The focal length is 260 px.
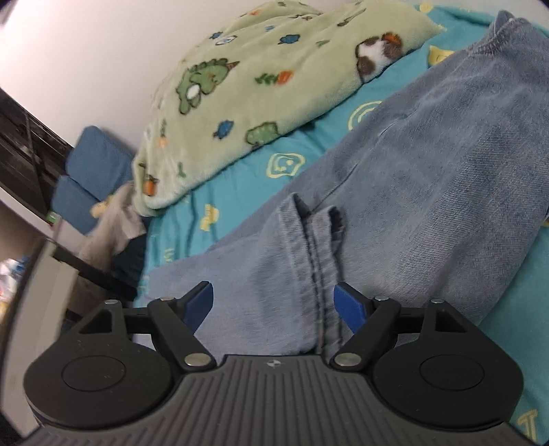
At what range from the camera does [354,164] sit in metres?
0.237

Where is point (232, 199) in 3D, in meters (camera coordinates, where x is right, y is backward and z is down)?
(-0.077, -0.448, -0.042)

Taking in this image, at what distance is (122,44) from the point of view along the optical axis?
2.503 ft

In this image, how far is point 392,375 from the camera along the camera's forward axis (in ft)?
0.157

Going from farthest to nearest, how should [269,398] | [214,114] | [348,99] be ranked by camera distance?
1. [214,114]
2. [348,99]
3. [269,398]

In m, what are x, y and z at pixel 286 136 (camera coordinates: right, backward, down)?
(0.019, -0.446, -0.157)

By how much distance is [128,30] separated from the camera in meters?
0.727

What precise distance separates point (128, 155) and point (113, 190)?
0.209m

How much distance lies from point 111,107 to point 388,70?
3.907ft

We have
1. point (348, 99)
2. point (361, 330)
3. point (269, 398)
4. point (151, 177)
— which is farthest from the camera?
point (151, 177)

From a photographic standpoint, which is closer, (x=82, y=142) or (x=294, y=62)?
(x=294, y=62)

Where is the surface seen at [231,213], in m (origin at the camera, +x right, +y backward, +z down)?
(-0.075, -0.426, -0.017)

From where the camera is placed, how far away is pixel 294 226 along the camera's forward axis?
0.214m

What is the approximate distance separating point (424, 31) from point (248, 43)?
42.8 cm

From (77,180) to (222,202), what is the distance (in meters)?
1.155

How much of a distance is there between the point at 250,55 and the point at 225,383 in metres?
0.634

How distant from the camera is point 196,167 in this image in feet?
1.820

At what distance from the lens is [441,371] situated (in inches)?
1.76

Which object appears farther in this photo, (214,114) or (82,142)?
(82,142)

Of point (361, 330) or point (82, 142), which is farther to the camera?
point (82, 142)

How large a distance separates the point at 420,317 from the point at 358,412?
56mm

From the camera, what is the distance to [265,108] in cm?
45.4

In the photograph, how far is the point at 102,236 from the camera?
877 millimetres
